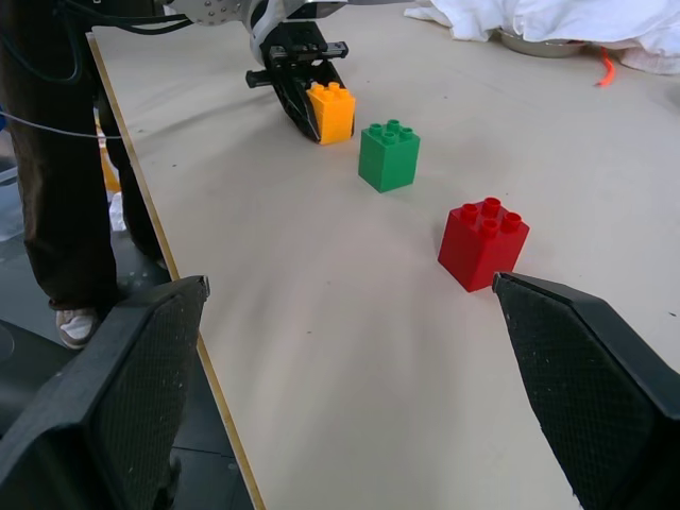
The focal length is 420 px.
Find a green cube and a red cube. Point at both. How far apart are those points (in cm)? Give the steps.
Green cube: at (388, 156), depth: about 29.2 cm
Red cube: at (485, 236), depth: about 21.5 cm
Gap across the image: about 7.0 cm
Depth gap = 29.2 - 21.5 = 7.7 cm
Total distance = sqrt(gap across the image^2 + depth gap^2) = sqrt(7.0^2 + 7.7^2) = 10.4 cm
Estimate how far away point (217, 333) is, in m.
0.21
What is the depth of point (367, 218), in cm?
28.4
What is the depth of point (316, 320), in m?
0.22
